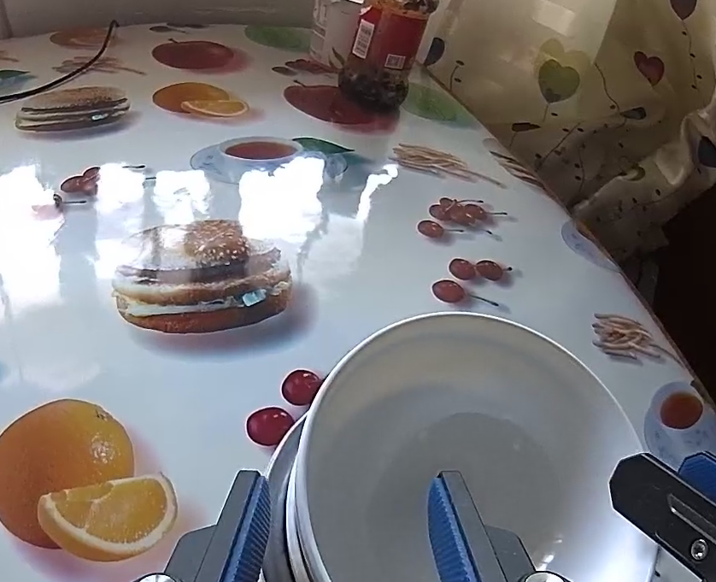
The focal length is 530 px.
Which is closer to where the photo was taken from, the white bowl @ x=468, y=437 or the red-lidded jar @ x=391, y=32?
The white bowl is in front.
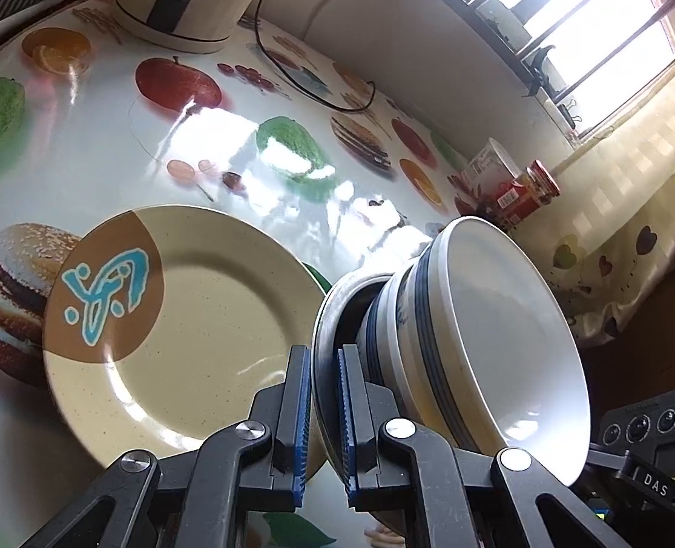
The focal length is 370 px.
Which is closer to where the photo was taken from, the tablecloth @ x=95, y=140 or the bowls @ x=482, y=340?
The bowls is in front.
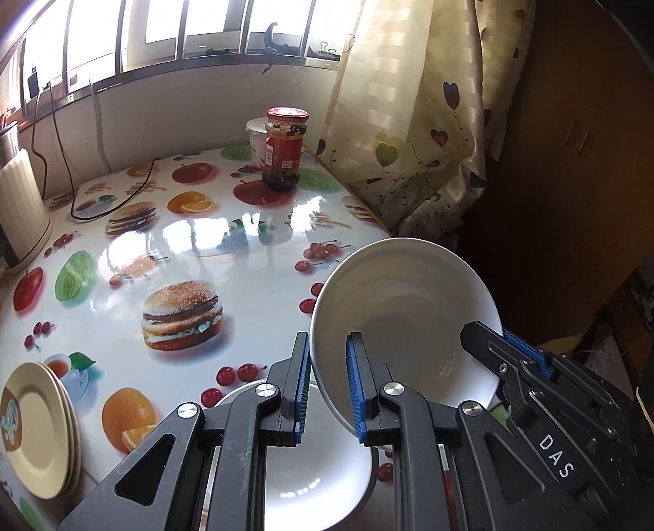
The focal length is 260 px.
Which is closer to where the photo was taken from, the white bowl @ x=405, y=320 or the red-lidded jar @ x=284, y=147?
The white bowl is in front.
